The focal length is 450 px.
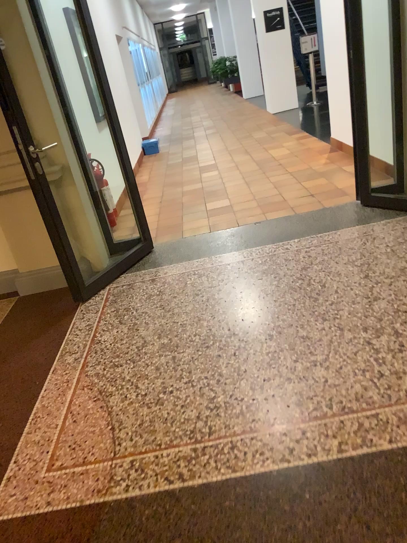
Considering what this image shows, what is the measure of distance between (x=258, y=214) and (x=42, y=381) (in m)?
2.39

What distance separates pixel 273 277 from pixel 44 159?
1.80 m

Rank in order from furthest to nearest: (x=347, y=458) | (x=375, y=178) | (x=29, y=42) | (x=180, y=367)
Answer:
(x=375, y=178)
(x=29, y=42)
(x=180, y=367)
(x=347, y=458)

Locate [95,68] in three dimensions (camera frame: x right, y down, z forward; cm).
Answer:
(-81, -150, 343)

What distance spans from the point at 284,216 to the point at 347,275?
125cm

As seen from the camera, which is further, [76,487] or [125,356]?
[125,356]

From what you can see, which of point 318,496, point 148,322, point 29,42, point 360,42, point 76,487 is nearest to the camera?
point 318,496

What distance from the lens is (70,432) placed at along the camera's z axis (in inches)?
77.2

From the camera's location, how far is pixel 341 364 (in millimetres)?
2006

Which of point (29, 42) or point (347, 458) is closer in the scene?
point (347, 458)

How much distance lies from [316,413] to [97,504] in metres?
0.88

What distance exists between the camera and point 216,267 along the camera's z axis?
3.21 m

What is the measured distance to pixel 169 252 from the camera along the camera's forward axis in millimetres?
3629

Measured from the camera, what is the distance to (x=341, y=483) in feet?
4.85

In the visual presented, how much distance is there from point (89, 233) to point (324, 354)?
2135 mm

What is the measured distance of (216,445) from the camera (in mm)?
1734

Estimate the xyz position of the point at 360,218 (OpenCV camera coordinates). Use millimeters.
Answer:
(1226, -366, 3502)

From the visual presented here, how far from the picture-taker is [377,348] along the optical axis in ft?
6.73

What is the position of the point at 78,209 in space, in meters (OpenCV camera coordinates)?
(-0.94, -0.42, 3.41)

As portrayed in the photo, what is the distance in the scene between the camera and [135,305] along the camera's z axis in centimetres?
294

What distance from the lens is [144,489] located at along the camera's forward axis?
1.62 meters

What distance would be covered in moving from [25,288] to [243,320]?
1896 mm

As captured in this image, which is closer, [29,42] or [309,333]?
[309,333]
